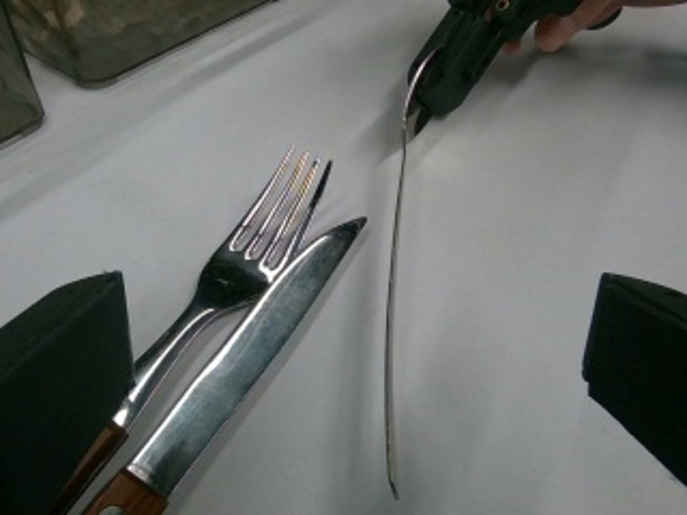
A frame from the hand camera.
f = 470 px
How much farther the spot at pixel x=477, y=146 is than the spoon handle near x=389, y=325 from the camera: 7.0 cm.
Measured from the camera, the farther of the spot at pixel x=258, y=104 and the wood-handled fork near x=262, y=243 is the spot at pixel x=258, y=104.
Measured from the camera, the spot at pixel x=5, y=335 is 6.3 cm away.
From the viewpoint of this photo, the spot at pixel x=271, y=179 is 18.2 cm away.
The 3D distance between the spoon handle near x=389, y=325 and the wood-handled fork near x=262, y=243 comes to 5.1 cm.
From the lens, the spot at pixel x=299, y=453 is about 11.9 cm away.
